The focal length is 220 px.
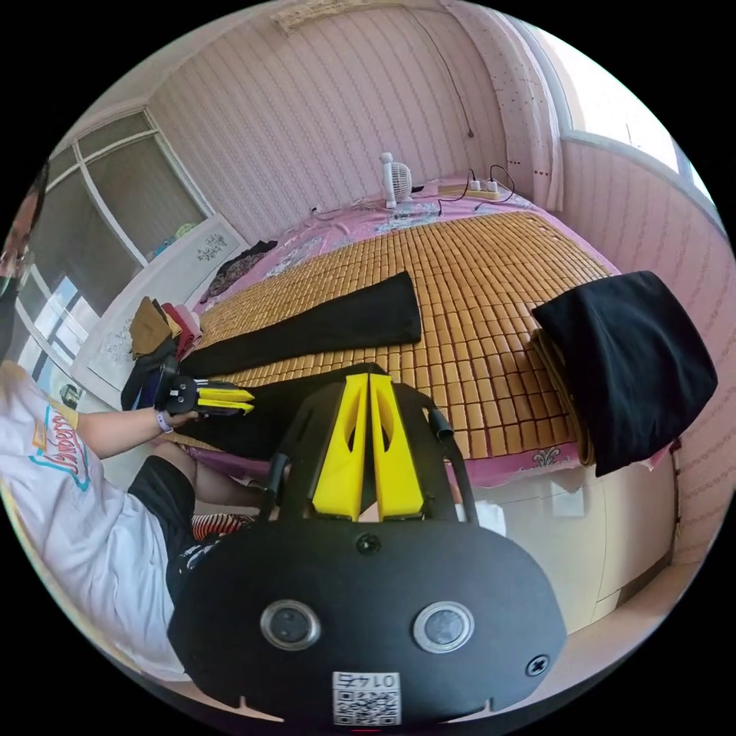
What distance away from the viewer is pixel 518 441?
21.7cm

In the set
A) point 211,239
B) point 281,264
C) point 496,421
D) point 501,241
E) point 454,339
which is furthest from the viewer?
point 211,239

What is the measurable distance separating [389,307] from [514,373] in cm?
26.5

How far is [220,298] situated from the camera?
3.341ft

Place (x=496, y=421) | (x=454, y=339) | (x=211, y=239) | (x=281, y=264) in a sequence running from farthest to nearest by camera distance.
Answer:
(x=211, y=239), (x=281, y=264), (x=454, y=339), (x=496, y=421)

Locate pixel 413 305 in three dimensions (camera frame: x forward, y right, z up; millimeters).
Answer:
(400, 85, 134)

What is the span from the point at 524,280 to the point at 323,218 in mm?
1342

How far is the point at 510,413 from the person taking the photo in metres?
0.235

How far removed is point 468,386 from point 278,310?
57.6 centimetres

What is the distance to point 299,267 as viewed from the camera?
0.768 meters

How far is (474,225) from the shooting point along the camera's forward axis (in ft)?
1.773

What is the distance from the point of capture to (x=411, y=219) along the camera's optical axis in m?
0.704

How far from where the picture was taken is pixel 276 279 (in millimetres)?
797

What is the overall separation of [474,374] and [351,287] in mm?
389

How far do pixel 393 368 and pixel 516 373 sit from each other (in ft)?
0.609

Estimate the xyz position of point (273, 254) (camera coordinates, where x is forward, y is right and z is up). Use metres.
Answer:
(1.096, -0.577, 0.718)

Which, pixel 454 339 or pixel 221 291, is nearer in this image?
pixel 454 339

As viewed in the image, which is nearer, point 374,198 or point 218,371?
point 218,371

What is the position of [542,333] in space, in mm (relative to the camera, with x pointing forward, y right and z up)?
(252, 253, 61)

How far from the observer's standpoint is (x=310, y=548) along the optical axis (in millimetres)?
42

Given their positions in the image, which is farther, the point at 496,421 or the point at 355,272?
the point at 355,272

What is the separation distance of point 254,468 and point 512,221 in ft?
3.204

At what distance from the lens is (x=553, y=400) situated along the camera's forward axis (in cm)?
21.9
